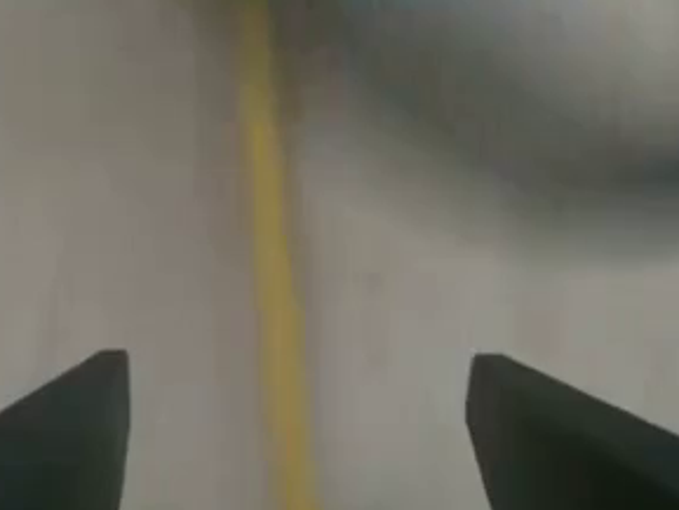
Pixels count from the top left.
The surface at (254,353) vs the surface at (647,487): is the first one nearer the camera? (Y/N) N.
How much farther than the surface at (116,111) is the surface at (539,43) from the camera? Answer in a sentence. The depth of the surface at (539,43) exceeds that of the surface at (116,111) by 2.6 cm.
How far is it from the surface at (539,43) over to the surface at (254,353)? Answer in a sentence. From the surface at (539,43) to the surface at (254,353) it is 10.6 cm.
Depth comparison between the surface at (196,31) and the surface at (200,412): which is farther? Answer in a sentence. For the surface at (196,31) versus the surface at (200,412), the deeper object is the surface at (196,31).
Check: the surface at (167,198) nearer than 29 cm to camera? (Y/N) Y.
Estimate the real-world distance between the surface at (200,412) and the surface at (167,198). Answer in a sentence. distance from the surface at (200,412) to the surface at (167,198) is roughly 4.8 cm
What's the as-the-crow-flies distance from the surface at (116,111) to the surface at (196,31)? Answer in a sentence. Measured point to point, the surface at (116,111) and the surface at (196,31) are 3.0 cm apart.
